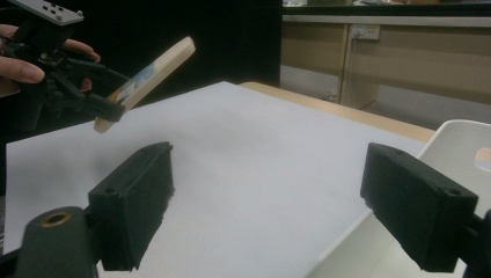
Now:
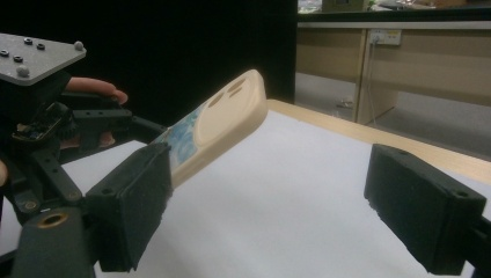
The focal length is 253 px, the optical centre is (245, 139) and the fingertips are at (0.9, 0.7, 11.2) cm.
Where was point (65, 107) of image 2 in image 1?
[64, 53]
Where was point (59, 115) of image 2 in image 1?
[62, 56]
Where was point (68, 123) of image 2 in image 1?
[65, 64]
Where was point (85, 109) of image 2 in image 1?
[75, 58]
